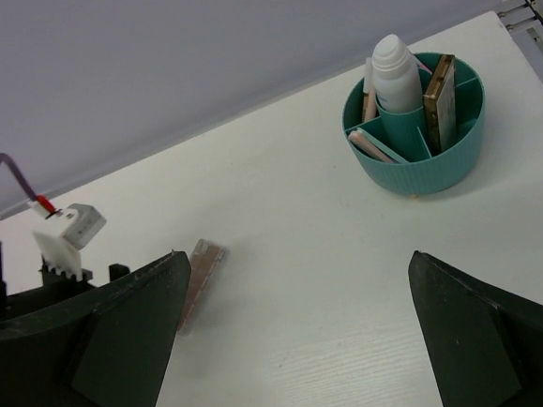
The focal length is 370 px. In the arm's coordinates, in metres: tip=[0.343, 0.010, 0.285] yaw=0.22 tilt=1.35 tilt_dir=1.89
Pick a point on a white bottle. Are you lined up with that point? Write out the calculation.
White bottle: pixel (396, 72)
Going straight down, the gripper lands at: (408, 343)
Error right in the image ≈ 0.042 m, ignoring height (the point only appears left of the landing spot because of the viewpoint)
Error up in the image ≈ 0.209 m
Image right, in the arm's axes = (cos(yaw), sin(yaw)) = (cos(0.22), sin(0.22)) = (0.976, 0.218)
Image up, in the arm's axes = (-sin(yaw), cos(yaw)) = (-0.218, 0.976)
Move = error right × image right + error up × image up = 0.042 × (0.976, 0.218) + 0.209 × (-0.218, 0.976) = (-0.005, 0.213) m
Target = tip + move = (0.343, 0.010) + (-0.005, 0.213) = (0.338, 0.223) m
Distance to move = √((-0.005)² + 0.213²) = 0.213 m
Lined up (within 0.02 m)? 0.213 ≥ 0.02, so no
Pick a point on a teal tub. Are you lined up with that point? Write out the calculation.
Teal tub: pixel (422, 166)
Going straight down, the gripper lands at: (408, 343)
Error right in the image ≈ 0.047 m
Error up in the image ≈ 0.154 m
Image right, in the arm's axes = (cos(yaw), sin(yaw)) = (cos(0.22), sin(0.22)) = (0.976, 0.218)
Image up, in the arm's axes = (-sin(yaw), cos(yaw)) = (-0.218, 0.976)
Move = error right × image right + error up × image up = 0.047 × (0.976, 0.218) + 0.154 × (-0.218, 0.976) = (0.012, 0.161) m
Target = tip + move = (0.343, 0.010) + (0.012, 0.161) = (0.355, 0.171) m
Distance to move = √(0.012² + 0.161²) = 0.161 m
Lined up (within 0.02 m)? 0.161 ≥ 0.02, so no
